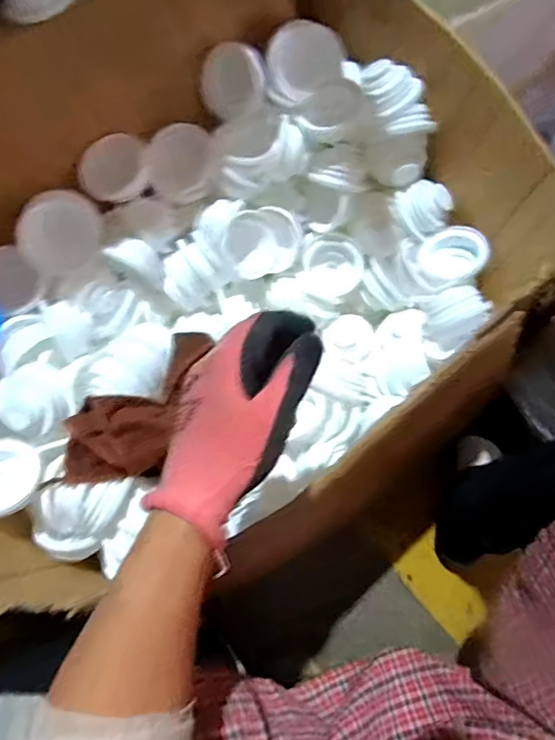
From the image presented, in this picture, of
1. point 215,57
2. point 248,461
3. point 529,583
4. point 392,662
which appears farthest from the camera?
point 215,57

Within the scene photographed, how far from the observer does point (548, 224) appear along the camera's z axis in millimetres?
498

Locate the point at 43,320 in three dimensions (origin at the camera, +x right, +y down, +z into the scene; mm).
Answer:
(-237, -50, 533)

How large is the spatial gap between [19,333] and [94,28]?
346 mm

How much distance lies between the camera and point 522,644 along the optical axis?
0.427 metres

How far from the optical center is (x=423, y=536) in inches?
29.69

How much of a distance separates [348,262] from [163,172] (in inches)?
9.36

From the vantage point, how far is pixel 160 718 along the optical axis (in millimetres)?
271

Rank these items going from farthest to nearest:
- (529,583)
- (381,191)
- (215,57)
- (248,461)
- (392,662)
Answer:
(381,191)
(215,57)
(392,662)
(529,583)
(248,461)

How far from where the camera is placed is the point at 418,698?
18.90 inches

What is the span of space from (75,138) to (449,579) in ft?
2.426

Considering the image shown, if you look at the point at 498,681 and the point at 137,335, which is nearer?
the point at 498,681

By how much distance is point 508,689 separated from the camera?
1.389 feet

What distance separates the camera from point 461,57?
503 mm

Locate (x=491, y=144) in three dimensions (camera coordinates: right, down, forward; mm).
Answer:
(214, -225, 523)

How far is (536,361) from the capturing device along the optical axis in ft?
1.982

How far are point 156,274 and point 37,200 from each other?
0.135 m

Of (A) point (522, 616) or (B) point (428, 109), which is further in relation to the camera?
(B) point (428, 109)

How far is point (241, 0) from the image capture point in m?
0.579

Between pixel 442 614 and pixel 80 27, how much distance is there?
84.8 cm

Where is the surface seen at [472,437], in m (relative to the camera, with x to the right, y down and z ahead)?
(0.271, 0.093, 0.733)

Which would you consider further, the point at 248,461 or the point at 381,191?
the point at 381,191

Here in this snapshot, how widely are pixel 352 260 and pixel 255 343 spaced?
1.158 ft
